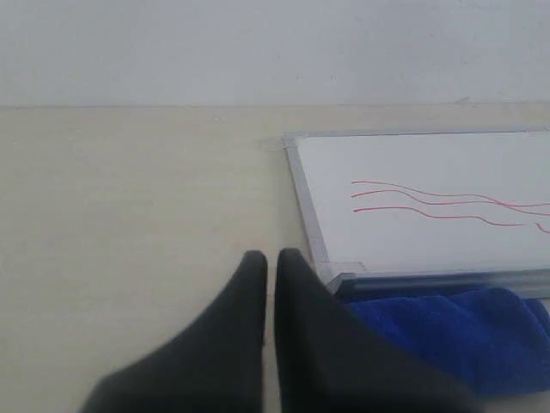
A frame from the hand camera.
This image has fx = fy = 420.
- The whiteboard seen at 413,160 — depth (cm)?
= 52.5
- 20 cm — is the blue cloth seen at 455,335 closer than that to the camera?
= No.
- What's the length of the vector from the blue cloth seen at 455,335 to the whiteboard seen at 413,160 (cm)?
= 27.5
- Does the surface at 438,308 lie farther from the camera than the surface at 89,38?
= No.
